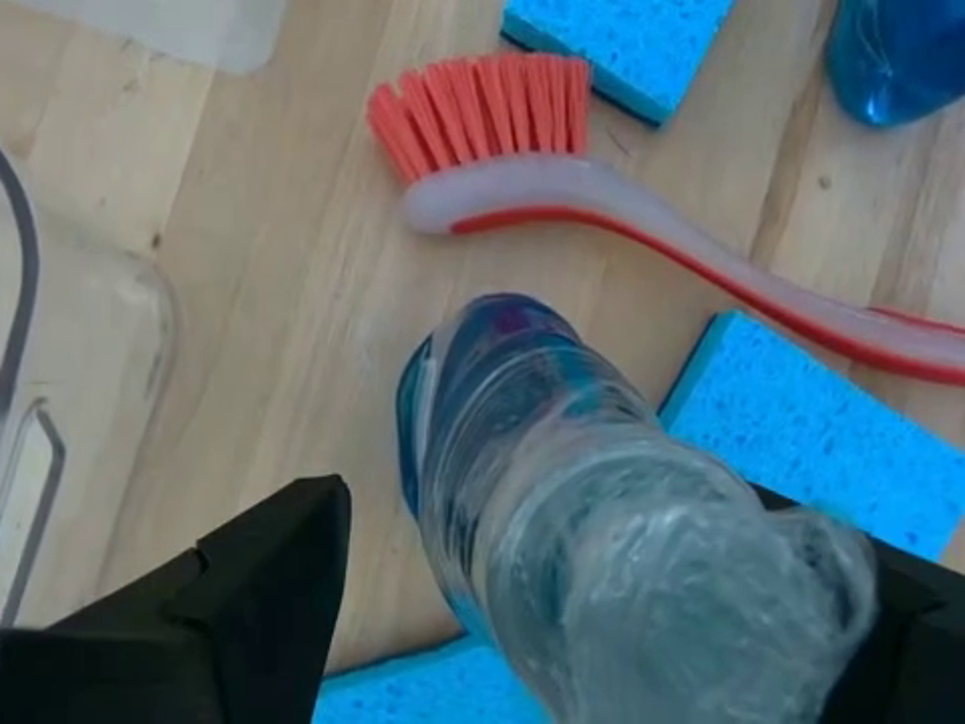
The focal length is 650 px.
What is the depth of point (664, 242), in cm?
20.6
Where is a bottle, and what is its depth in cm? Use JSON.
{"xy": [917, 51], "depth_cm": 19.0}
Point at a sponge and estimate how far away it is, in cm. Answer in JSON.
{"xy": [762, 409], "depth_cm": 20.8}
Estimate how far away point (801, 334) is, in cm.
21.8
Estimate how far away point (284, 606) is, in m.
0.075
